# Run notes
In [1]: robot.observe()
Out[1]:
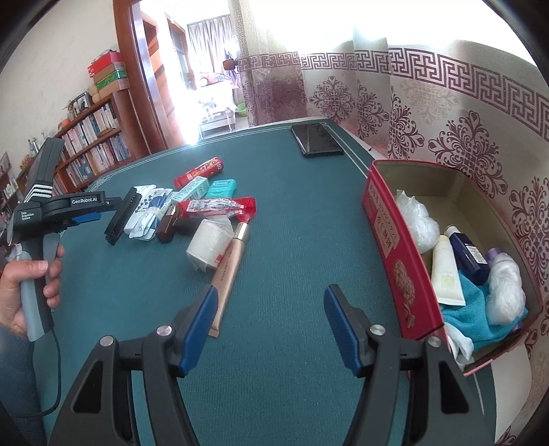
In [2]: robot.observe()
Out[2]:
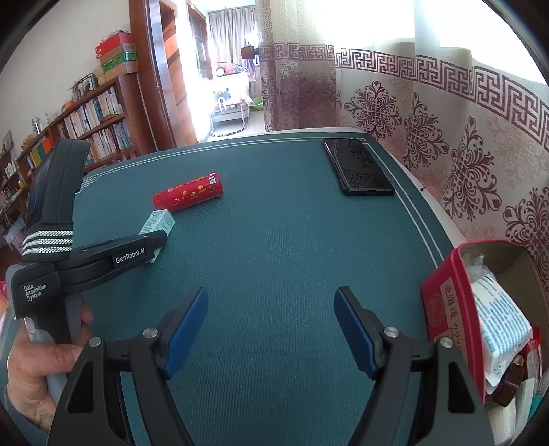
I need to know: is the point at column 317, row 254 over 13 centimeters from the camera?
Yes.
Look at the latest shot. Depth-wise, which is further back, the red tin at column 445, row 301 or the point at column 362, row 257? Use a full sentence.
For the red tin at column 445, row 301 versus the point at column 362, row 257, the deeper object is the point at column 362, row 257.
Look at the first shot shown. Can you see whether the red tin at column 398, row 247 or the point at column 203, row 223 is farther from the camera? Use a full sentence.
In terms of distance to the camera, between the red tin at column 398, row 247 and the point at column 203, row 223 the larger belongs to the point at column 203, row 223.
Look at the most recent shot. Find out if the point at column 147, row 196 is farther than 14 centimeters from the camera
Yes.
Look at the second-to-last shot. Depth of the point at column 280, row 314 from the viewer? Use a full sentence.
Relative to the camera, the point at column 280, row 314 sits at a depth of 18.1 centimeters.
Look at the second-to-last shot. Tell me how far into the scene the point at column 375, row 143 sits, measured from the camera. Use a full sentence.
Measured from the camera, the point at column 375, row 143 is 37.9 centimeters away.
